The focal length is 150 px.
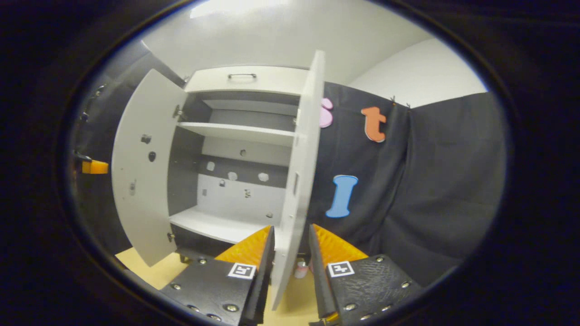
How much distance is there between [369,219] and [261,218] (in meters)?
0.633

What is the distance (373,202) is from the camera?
27.51 inches

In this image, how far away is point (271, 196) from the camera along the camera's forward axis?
696 mm

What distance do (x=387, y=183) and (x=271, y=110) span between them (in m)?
0.761

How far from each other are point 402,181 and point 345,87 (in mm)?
759

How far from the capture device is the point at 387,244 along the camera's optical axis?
2.479 ft

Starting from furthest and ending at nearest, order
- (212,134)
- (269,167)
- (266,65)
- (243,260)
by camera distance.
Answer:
(269,167)
(212,134)
(266,65)
(243,260)

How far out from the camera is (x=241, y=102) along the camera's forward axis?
0.542m

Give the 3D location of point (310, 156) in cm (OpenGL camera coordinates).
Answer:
(2.5, 1.4, -18.8)

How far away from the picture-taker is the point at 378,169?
709 mm

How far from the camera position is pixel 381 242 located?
763 millimetres

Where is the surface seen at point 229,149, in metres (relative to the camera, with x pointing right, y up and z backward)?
(-0.302, 0.095, -0.668)

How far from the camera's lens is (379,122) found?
697mm

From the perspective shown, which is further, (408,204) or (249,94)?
(408,204)

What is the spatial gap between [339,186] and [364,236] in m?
0.448

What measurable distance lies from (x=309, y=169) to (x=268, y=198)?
0.554m

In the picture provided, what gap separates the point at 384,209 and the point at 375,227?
0.511ft

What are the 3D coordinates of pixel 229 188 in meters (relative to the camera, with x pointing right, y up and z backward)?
(-0.311, -0.126, -0.678)

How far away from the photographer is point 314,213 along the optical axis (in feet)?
2.466

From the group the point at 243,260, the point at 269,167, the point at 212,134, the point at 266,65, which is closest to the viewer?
the point at 243,260

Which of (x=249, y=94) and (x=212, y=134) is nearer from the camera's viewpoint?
(x=249, y=94)

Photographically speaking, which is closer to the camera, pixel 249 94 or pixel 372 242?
pixel 249 94

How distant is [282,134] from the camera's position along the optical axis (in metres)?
0.453
